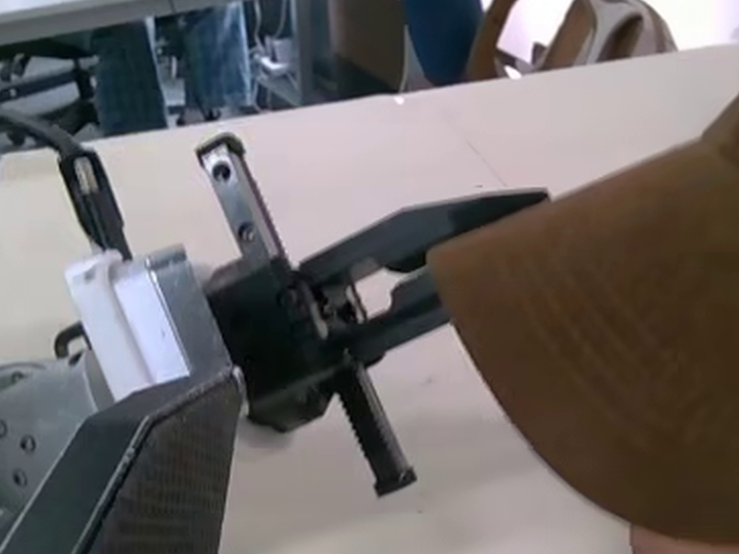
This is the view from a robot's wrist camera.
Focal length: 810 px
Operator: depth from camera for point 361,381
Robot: Maybe 0.272 meters.
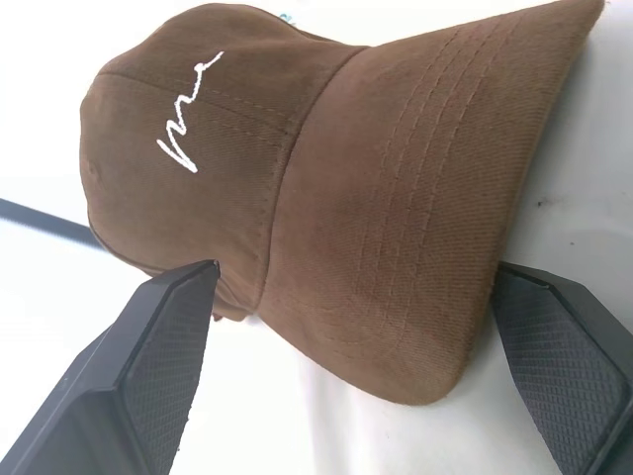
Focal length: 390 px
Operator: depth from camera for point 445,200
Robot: Maybe 0.089 meters.
